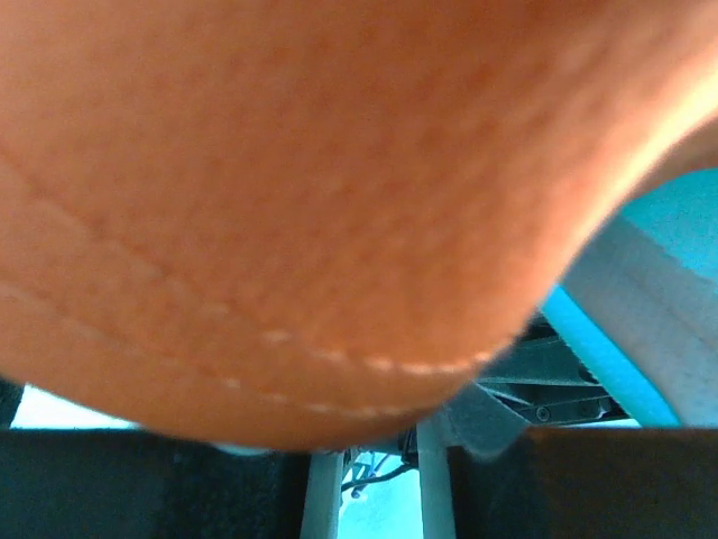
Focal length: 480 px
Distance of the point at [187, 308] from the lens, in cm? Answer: 5.3 cm
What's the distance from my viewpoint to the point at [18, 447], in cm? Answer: 3.5 cm
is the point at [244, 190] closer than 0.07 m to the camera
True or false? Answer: true
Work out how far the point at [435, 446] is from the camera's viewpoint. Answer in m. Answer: 0.078 m
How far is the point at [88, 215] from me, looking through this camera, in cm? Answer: 5.1 cm
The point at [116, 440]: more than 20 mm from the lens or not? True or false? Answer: true
